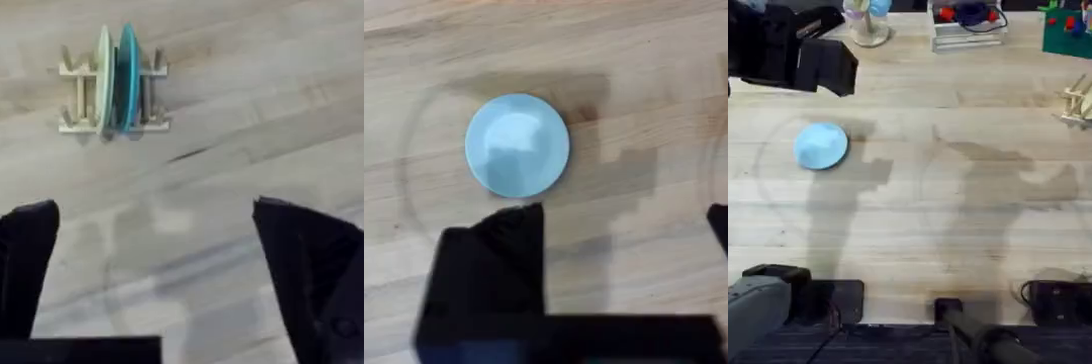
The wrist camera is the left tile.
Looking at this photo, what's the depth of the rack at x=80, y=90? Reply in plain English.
50.0 centimetres.

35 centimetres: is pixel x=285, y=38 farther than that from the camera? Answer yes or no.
Yes.

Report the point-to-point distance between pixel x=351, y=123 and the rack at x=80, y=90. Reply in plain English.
Approximately 33.3 centimetres.

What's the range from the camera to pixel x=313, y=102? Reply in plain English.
Looks like 54.1 centimetres.

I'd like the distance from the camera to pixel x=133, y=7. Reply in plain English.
I'd estimate 53.1 centimetres.

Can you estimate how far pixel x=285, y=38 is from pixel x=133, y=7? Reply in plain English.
About 19.6 centimetres, straight-line.

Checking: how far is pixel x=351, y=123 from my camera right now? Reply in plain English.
Its depth is about 54.2 centimetres.

